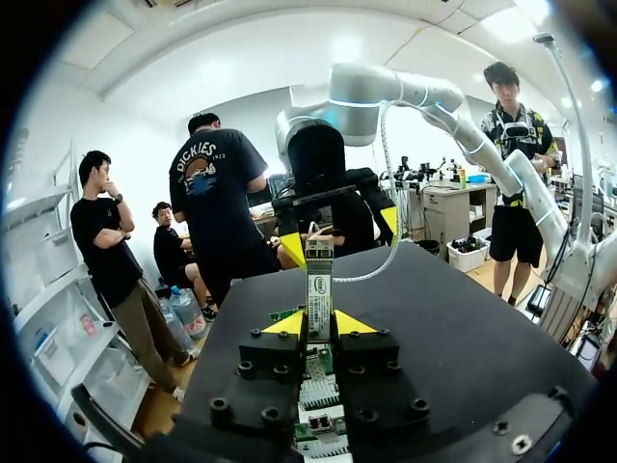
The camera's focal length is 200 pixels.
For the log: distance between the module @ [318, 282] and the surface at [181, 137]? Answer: approximately 138.2 inches
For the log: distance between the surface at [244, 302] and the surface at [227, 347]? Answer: approximately 7.4 inches
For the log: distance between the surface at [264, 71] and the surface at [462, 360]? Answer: approximately 124.1 inches
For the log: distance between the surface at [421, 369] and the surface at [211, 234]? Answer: approximately 36.4 inches
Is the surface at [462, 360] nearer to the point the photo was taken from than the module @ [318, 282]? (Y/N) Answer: N
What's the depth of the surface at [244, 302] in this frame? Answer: approximately 21.6 inches
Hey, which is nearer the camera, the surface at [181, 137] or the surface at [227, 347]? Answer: the surface at [227, 347]
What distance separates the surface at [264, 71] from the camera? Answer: approximately 78.9 inches
